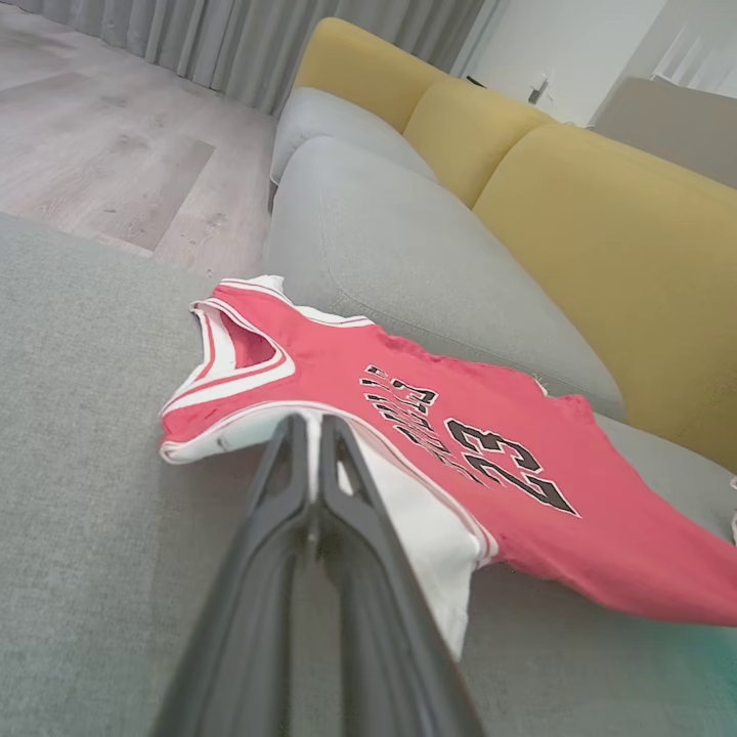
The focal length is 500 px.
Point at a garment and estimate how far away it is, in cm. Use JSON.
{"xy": [449, 405], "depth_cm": 41.3}
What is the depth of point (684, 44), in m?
1.525
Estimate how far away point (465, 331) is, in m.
0.703
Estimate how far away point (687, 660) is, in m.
0.303
